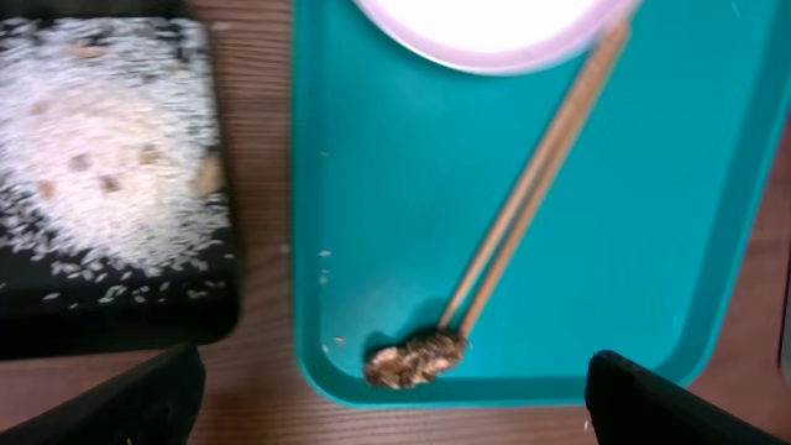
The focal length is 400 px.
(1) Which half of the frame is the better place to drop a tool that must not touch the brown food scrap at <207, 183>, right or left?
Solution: Right
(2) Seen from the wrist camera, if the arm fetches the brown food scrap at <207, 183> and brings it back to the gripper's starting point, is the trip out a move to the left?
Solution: Yes
